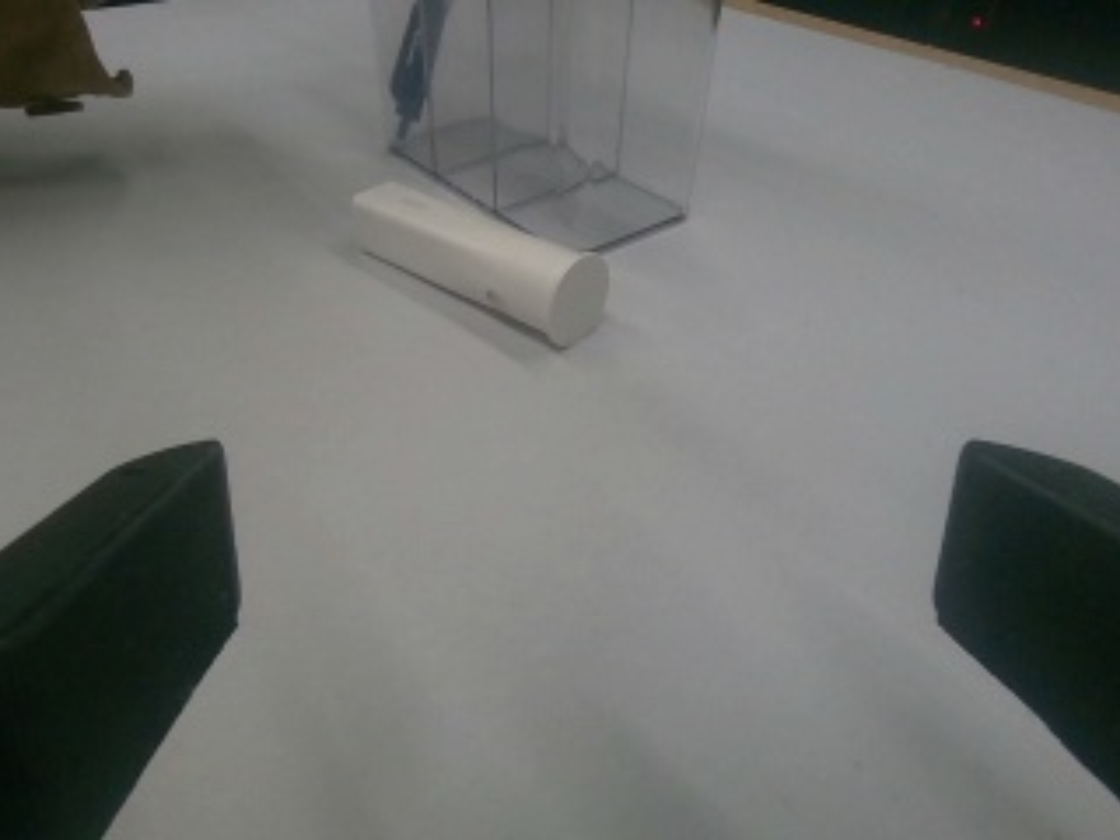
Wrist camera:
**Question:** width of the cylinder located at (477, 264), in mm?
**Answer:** It's about 23 millimetres across.

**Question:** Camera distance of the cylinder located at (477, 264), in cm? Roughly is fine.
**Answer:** The camera is 21 centimetres from the cylinder located at (477, 264).

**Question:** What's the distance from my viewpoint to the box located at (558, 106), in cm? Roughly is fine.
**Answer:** It's 23 centimetres away.

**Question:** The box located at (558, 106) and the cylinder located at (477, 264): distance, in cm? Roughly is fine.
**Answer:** I'd say 6 centimetres.

